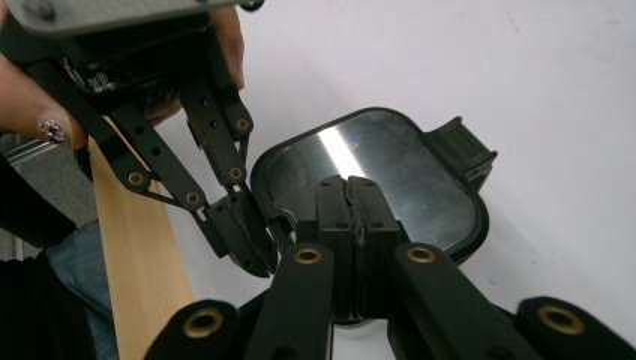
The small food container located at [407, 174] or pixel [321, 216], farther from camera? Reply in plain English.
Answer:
Given the small food container located at [407, 174] and pixel [321, 216], the farther one from the lens is the small food container located at [407, 174].
